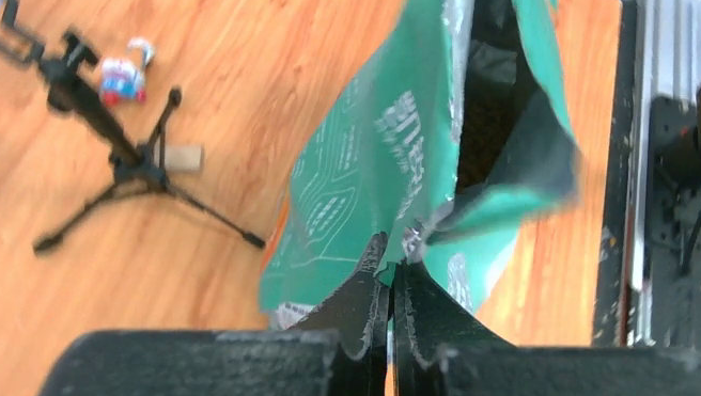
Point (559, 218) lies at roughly 47 centimeters from the camera.
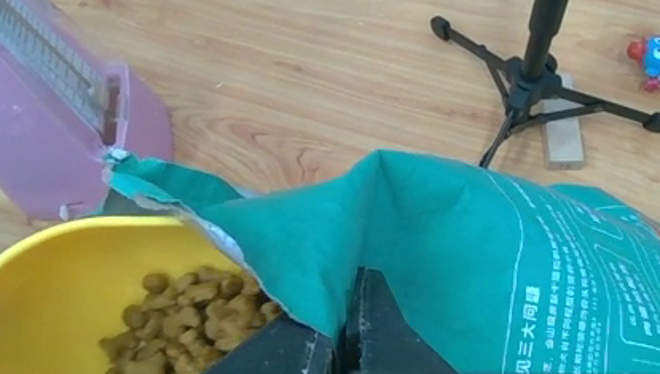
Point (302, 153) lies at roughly 52 centimeters from the camera.
